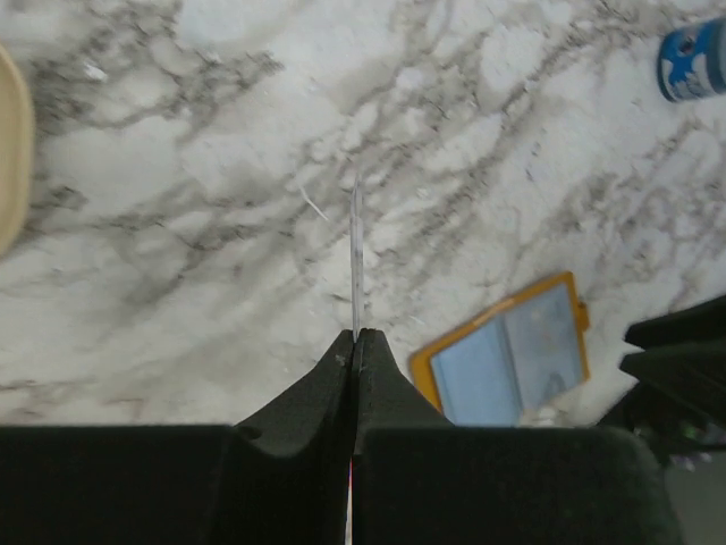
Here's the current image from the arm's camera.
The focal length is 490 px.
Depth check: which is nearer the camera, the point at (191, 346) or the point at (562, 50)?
the point at (191, 346)

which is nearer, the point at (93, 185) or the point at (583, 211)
the point at (93, 185)

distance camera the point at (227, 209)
~26.5cm

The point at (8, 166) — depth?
~21.3cm

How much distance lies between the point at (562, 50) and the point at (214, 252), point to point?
~30.1cm

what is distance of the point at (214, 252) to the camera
~26.4cm

